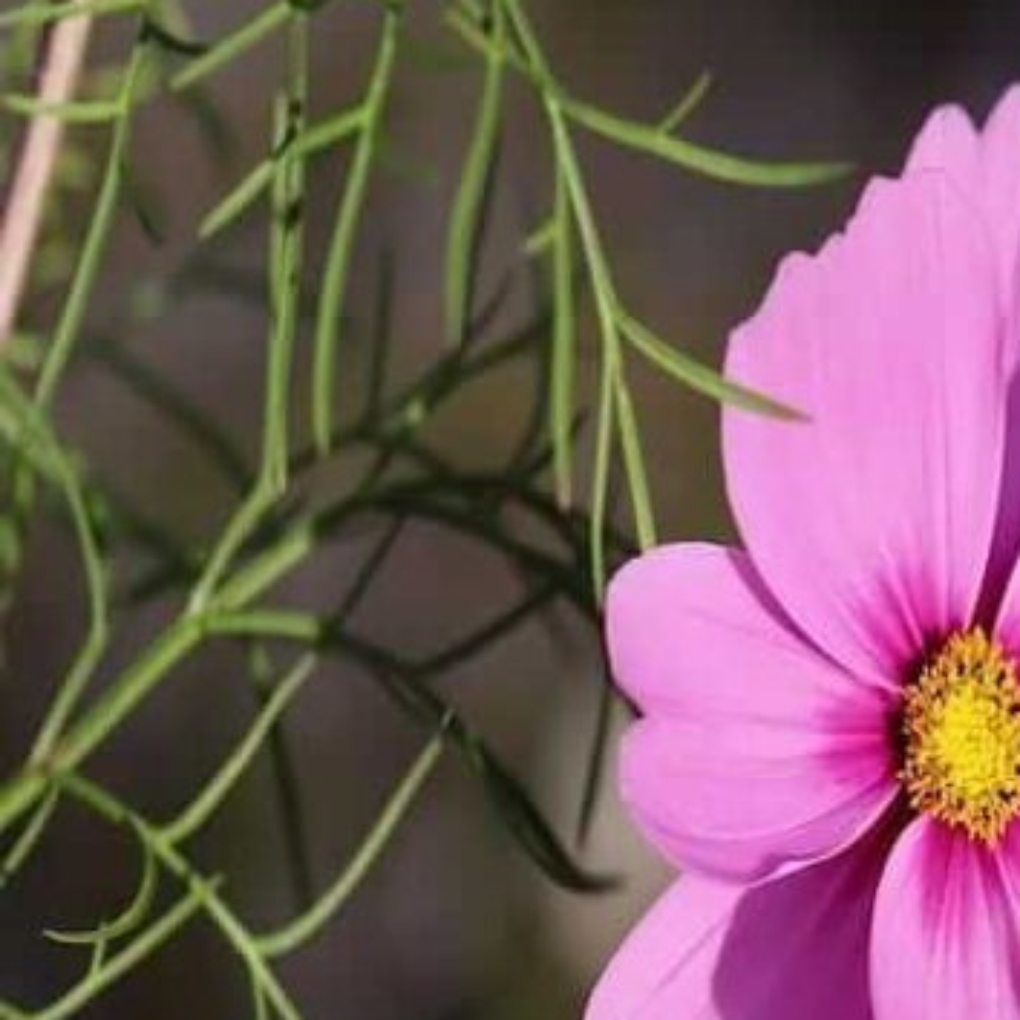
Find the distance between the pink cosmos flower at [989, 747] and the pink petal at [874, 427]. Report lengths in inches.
0.9 inches.
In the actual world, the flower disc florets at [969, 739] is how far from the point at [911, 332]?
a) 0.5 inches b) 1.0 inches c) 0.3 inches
b
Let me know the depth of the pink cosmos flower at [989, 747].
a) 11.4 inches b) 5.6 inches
a
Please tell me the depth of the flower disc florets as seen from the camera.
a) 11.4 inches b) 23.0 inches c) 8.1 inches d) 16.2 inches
a
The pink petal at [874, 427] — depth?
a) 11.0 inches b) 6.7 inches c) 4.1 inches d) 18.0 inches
a
